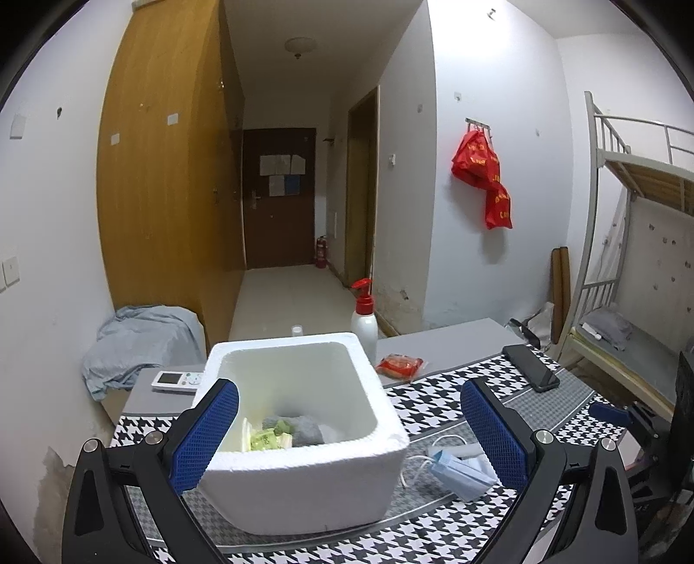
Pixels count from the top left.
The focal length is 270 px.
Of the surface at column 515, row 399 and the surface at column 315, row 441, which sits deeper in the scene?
the surface at column 515, row 399
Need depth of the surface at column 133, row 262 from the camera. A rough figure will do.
~107 cm
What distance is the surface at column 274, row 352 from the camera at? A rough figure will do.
~29 cm
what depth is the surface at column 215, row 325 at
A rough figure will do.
~160 cm
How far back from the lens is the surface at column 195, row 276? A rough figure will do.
~122 cm
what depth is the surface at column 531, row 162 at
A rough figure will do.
~140 cm
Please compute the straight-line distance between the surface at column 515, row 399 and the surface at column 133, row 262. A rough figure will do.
~165 cm
